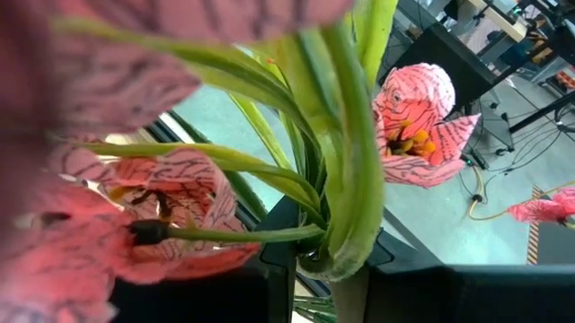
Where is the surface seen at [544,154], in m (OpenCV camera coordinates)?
(2.731, -0.040, 3.046)

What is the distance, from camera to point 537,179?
8.901 ft

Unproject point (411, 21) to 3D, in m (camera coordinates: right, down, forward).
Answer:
(1.060, -1.158, 2.456)

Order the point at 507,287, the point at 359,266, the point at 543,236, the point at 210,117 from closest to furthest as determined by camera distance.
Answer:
the point at 507,287, the point at 359,266, the point at 210,117, the point at 543,236

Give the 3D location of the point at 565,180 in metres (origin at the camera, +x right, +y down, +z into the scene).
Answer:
(2.840, 0.226, 2.938)

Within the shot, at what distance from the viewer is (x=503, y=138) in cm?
264.0

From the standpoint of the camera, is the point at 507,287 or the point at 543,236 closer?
the point at 507,287

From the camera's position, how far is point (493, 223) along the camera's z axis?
2099 millimetres

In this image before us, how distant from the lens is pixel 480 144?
260.4cm

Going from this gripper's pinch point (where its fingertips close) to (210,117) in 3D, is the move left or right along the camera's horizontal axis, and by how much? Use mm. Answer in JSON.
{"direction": "left", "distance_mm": 412}

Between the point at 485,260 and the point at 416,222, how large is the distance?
0.56m

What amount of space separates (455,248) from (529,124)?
1896 mm

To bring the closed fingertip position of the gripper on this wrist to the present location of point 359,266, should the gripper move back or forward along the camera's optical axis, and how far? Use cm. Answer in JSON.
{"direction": "back", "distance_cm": 4.1}

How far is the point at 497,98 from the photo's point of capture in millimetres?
3140

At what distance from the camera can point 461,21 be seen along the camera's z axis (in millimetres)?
2438

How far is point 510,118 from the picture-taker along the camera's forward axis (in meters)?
2.96

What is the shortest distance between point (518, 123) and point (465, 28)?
1058mm

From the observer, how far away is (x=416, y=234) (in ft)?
5.68

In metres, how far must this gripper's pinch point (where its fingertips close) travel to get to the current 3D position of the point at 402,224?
1.79

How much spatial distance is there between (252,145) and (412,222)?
42.30 inches

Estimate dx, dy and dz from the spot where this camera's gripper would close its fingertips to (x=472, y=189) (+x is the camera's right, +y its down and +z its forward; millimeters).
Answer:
(1407, 218, 2098)

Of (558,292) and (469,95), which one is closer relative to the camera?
(558,292)

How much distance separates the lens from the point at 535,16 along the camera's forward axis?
7.257 ft

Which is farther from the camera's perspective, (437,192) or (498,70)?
(498,70)

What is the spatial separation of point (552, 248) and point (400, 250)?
10.087 feet

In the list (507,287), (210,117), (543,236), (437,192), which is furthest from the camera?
(543,236)

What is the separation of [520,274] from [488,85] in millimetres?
2483
